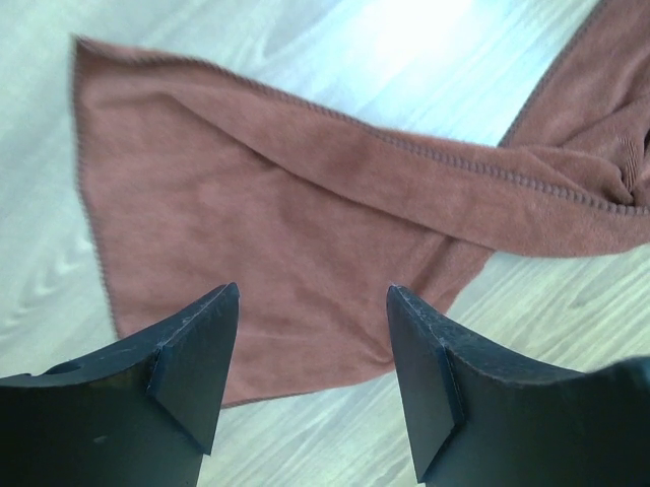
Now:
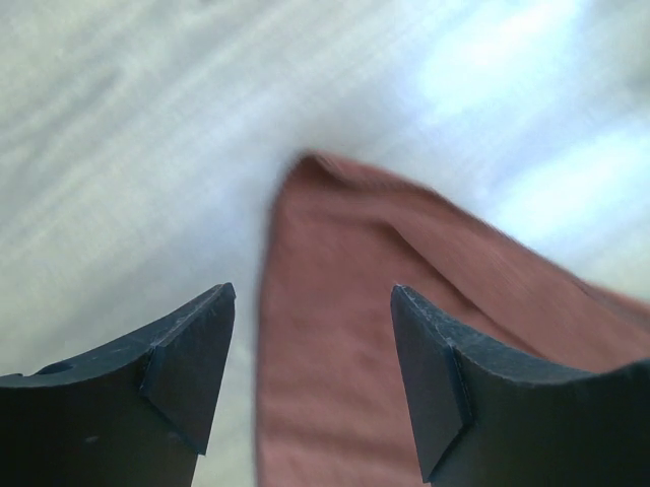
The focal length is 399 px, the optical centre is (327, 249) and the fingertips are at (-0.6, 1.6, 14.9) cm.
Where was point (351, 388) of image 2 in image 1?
[190, 261]
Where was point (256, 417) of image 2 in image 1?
[111, 304]
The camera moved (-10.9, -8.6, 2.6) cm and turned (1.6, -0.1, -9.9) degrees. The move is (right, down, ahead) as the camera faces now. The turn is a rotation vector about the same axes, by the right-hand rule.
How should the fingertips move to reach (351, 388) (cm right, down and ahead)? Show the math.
In image 1: (190, 261)
Lens distortion: small
With the camera's turn undone = (190, 261) rotated by (-1.6, 0.1, 9.9) degrees = (190, 248)
Disparity in x = 190 − 351 = -161 px
Pixels from centre = 190 − 327 = -137 px
Depth = (focal length × move right − pixels from centre × move ahead) / disparity = (399 × (-10.9) − (-137) × 2.6) / (-161) = (-4349.1 − (-356.2)) / (-161) = -3992.9 / (-161) = 24.8 cm
Right of the camera = (x − centre x) × depth / focal length = (351 − 327) × 24.8 / 399 = 1.5 cm
Down from the camera = (y − centre y) × depth / focal length = (388 − 249) × 24.8 / 399 = 8.6 cm
Offset = (right, down, depth) − fingertips = (1.5, 8.6, 24.8) − (-0.6, 1.6, 14.9) = (2.1, 7.0, 9.9) cm
Would the fingertips close on that exact spot? no
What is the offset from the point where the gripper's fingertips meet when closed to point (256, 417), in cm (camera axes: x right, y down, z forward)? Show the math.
In image 1: (111, 304)
Lens distortion: small
With the camera's turn undone = (111, 304) rotated by (-1.6, 0.1, 9.9) degrees = (104, 277)
Disparity in x = 104 − 256 = -152 px
Pixels from centre = 104 − 327 = -223 px
Depth = (focal length × move right − pixels from centre × move ahead) / disparity = (399 × (-10.9) − (-223) × 2.6) / (-152) = (-4349.1 − (-579.8)) / (-152) = -3769.3 / (-152) = 24.8 cm
Right of the camera ≈ -4.5 cm
Down from the camera ≈ 10.6 cm
Offset = (right, down, depth) − fingertips = (-4.5, 10.6, 24.8) − (-0.6, 1.6, 14.9) = (-3.9, 9.0, 9.9) cm
Would the fingertips close on that exact spot? no
